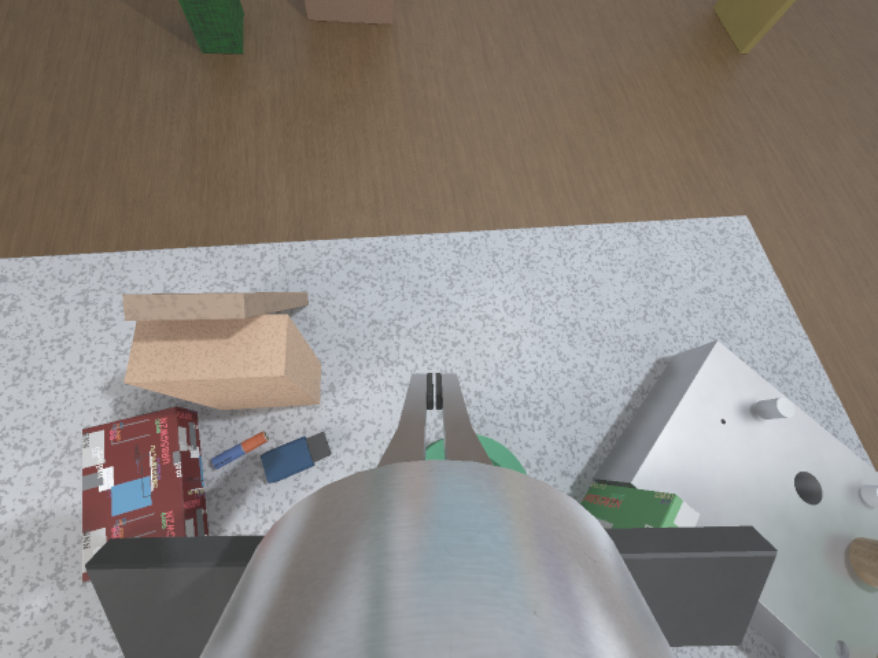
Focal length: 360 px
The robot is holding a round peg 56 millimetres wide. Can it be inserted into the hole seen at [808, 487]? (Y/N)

N

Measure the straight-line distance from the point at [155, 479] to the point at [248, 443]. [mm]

63

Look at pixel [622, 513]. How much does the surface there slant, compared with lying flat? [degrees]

90

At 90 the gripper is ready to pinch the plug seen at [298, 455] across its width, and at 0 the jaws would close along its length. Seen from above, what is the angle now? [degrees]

23

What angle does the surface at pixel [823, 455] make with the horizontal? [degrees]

0

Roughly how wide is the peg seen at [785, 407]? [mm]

17

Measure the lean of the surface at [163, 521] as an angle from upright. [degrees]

90

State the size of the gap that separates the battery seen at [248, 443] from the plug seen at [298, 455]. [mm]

7

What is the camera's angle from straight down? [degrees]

21

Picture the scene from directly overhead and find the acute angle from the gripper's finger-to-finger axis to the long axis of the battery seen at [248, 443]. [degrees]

30

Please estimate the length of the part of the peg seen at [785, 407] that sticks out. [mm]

19

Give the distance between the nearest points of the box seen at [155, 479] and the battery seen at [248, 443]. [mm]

10

